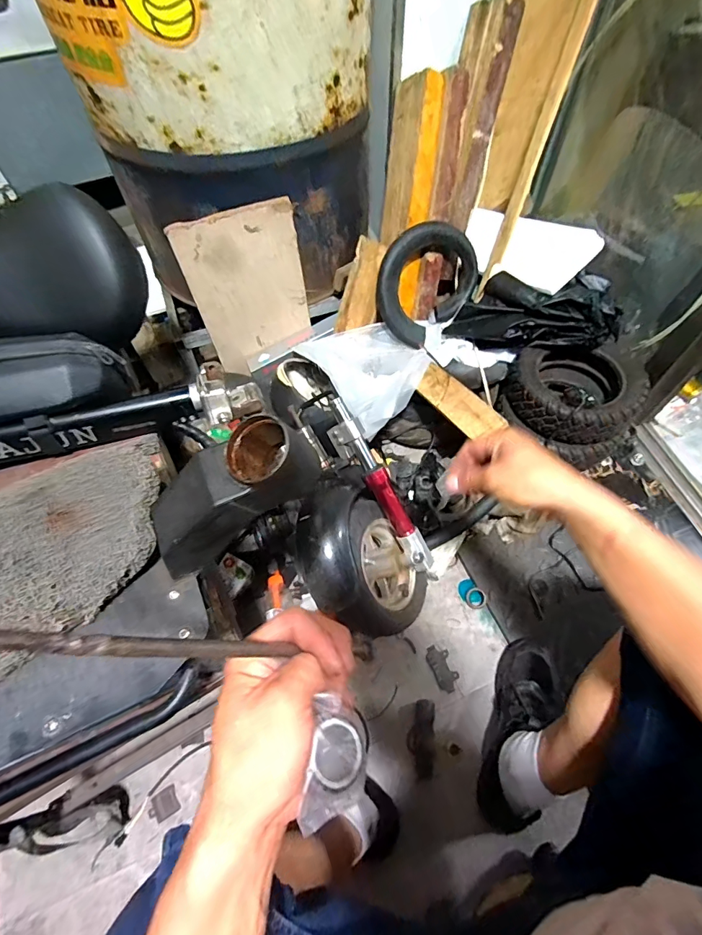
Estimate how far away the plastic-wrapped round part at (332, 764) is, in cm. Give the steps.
Edges: (329, 693), (307, 837)
Actual span ≈ 9.6 cm
Apparent span = √((329 − 307)² + (837 − 693)²) = 146 px
Focal length ≈ 420 px
Distance = focal length × actual span ÷ apparent span = 420 × 9.6 ÷ 146 = 27.6 cm
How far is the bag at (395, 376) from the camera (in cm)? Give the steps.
Edges: (364, 437), (513, 354)
Actual span ≈ 37.3 cm
Apparent span = √((513 − 364)² + (437 − 354)²) = 171 px
Distance = focal length × actual span ÷ apparent span = 420 × 37.3 ÷ 171 = 91.6 cm
